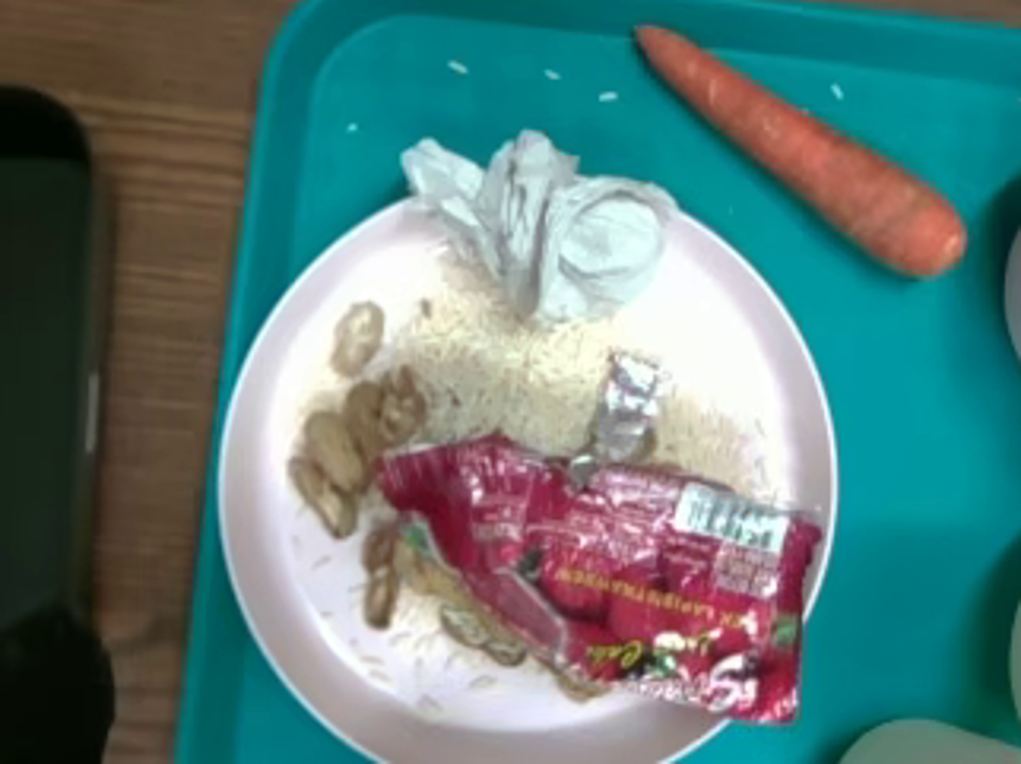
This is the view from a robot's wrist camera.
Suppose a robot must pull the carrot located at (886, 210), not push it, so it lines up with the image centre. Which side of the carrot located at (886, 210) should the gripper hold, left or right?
left
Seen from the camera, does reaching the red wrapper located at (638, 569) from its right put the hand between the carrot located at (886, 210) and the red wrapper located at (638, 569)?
yes
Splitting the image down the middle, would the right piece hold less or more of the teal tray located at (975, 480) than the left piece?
more
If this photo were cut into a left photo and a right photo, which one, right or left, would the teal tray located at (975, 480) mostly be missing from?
left
